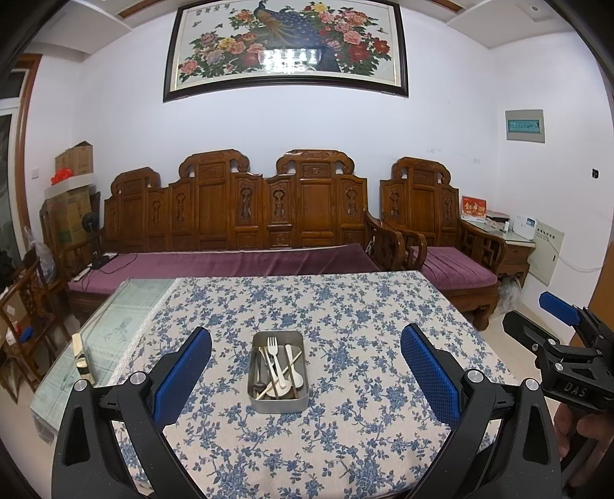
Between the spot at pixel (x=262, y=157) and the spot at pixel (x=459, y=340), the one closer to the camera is the spot at pixel (x=459, y=340).
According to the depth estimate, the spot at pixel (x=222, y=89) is 1.2 m from the camera.
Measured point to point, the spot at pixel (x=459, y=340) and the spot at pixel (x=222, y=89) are 1.9 m apart.
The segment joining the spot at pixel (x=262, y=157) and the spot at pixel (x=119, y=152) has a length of 1.3 m.
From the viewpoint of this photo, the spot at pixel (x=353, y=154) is 1.5 m away.
